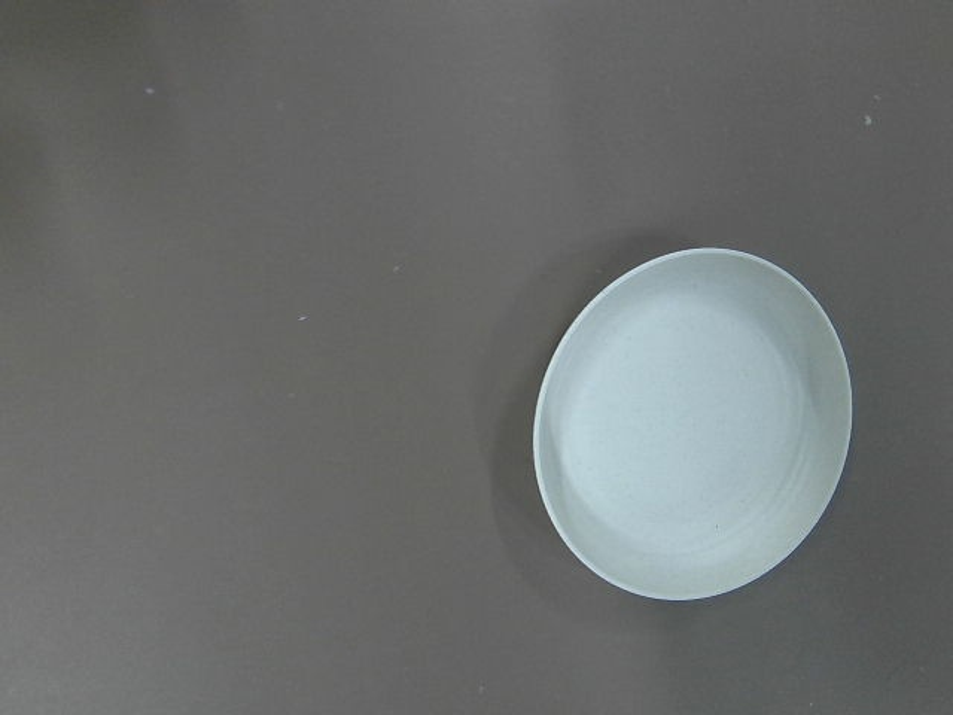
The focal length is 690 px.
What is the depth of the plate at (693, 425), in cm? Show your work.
Real size ~ 20.2 cm
Edges: (692, 250), (692, 598)
Size in pixels = 598 - 250 = 348 px
Depth = focal length * real size / size in pixels = 690 * 20.2 / 348 = 40.1 cm
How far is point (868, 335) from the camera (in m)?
0.447
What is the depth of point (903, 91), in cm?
43.4
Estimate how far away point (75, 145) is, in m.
0.326
